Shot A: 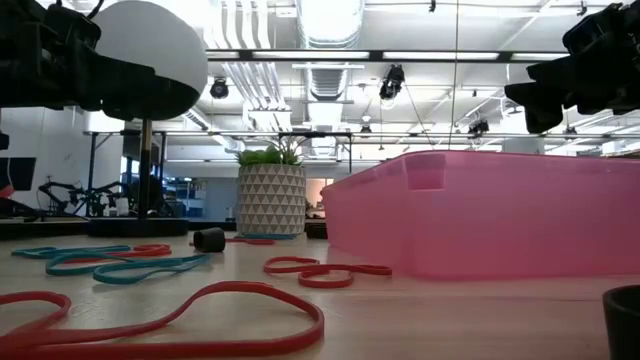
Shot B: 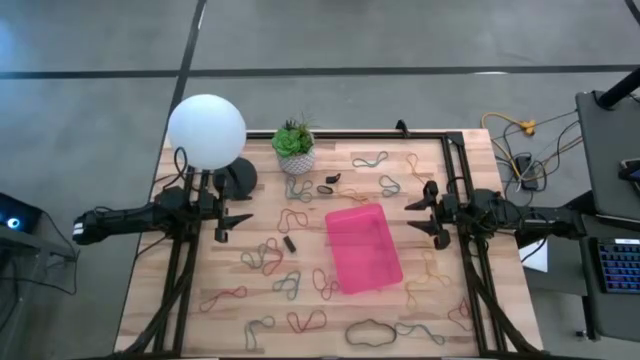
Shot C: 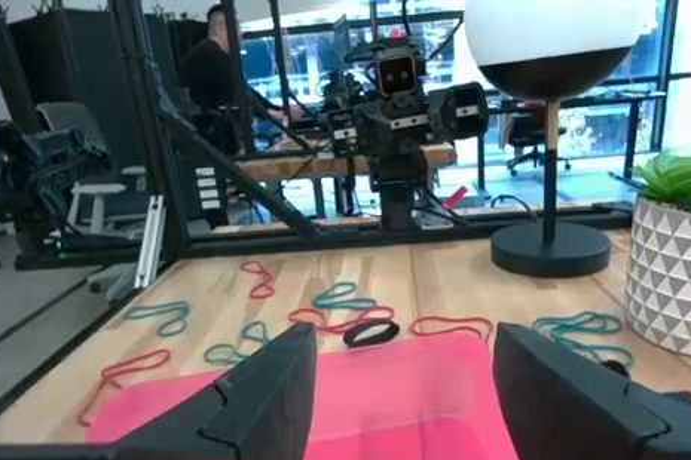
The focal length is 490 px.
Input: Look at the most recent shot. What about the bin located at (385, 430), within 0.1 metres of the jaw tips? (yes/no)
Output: No
